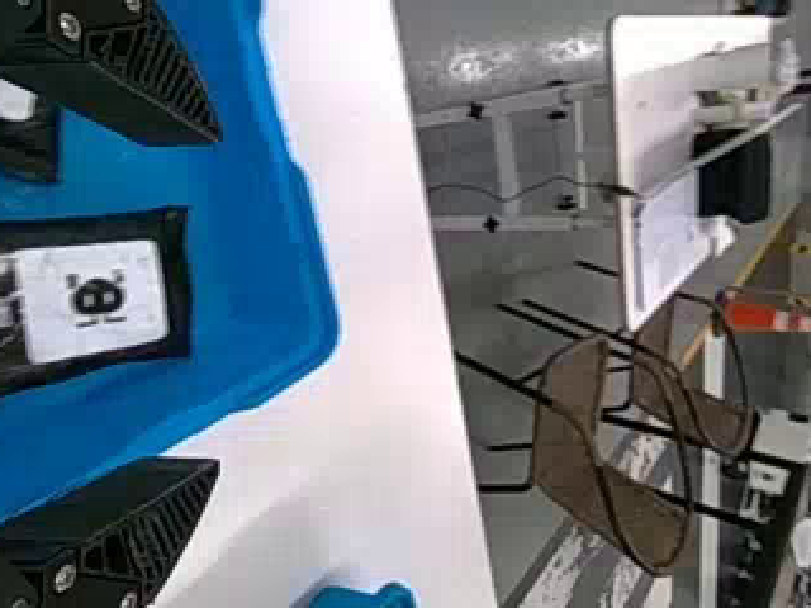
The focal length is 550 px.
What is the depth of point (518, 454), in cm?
229.2
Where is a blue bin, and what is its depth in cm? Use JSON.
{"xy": [46, 437], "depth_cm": 27.9}
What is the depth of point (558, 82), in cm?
223.5
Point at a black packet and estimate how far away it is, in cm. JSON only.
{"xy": [1, 373], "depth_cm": 25.9}
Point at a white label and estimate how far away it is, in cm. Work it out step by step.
Location: (95, 295)
Edges: (86, 247), (99, 350)
Apparent size = √((99 - 86)² + (350 - 247)²) = 104 px
True size ≈ 5.4 cm
Distance from the camera = focal length × true size / apparent size = 550 × 5.4 / 104 = 28.6 cm
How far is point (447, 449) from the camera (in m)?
0.595
